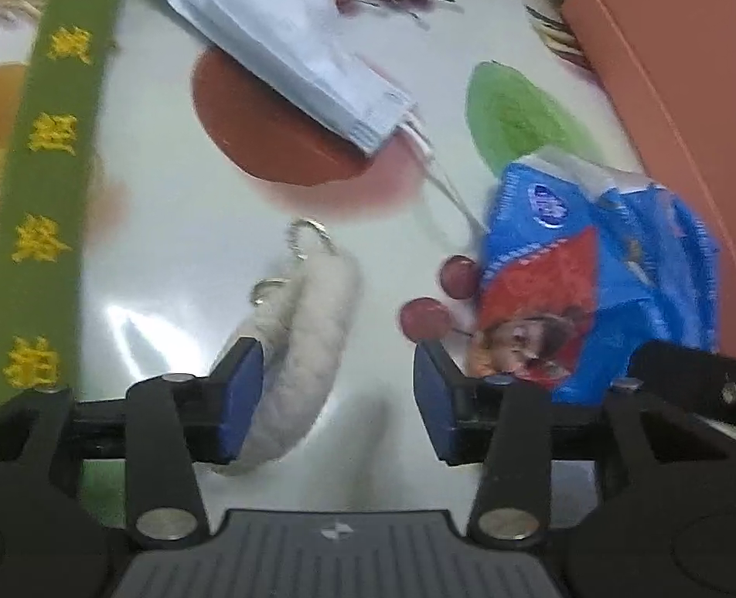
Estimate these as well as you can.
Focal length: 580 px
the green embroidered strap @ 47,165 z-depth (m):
0.155
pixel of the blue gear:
No blue gear in this image.
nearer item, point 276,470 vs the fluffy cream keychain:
fluffy cream keychain
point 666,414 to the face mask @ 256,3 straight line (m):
0.216
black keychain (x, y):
Not found.
